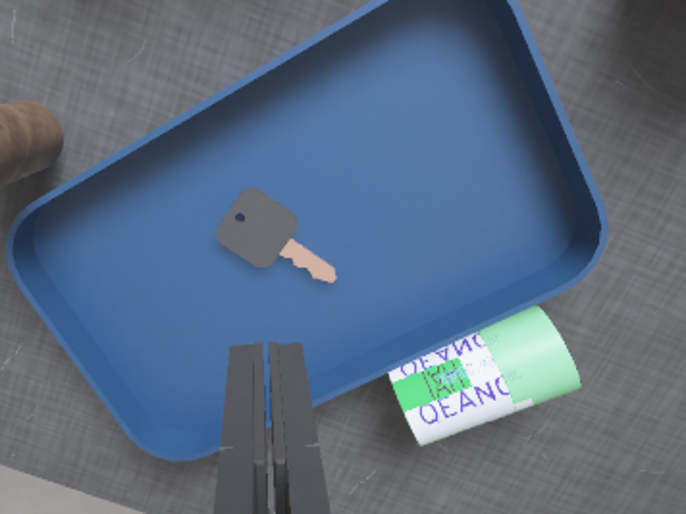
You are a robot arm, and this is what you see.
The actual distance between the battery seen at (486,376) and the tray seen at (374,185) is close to 3 inches.
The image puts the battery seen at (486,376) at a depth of 8 inches.
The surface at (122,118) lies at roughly 8 inches from the camera.
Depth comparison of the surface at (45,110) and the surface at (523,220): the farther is the surface at (523,220).
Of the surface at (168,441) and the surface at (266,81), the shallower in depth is the surface at (266,81).
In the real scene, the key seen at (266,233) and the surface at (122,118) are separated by 3 inches, point to point.
